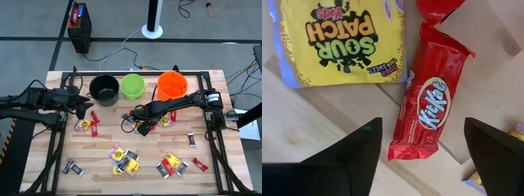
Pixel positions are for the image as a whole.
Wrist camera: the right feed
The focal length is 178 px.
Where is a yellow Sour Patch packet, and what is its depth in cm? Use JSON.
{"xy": [342, 40], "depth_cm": 10.6}
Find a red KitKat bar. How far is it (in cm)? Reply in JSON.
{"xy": [426, 111], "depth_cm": 11.7}
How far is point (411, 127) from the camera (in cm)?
12.0
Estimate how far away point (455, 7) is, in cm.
9.4
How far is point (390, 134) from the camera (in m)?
0.14
